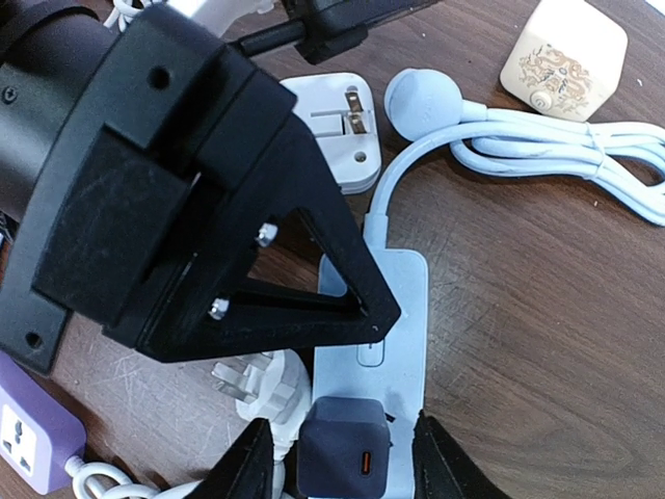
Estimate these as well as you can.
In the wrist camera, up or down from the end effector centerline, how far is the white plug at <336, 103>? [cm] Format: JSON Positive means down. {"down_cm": -8.6}
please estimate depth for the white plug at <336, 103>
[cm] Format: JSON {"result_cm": 16.8}
